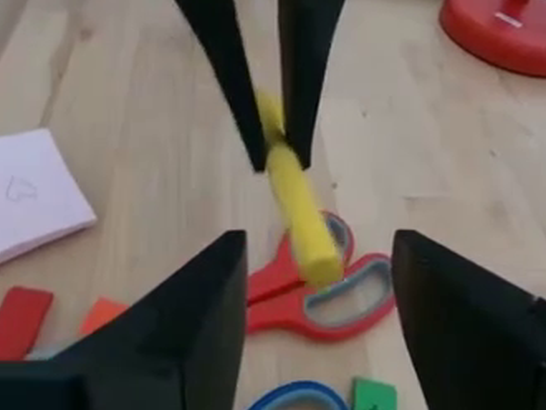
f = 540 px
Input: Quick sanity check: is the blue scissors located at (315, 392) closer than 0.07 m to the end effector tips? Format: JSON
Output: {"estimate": false}
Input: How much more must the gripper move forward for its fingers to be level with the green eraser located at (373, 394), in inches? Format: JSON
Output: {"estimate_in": 4}
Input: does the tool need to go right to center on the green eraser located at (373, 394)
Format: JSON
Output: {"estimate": true}
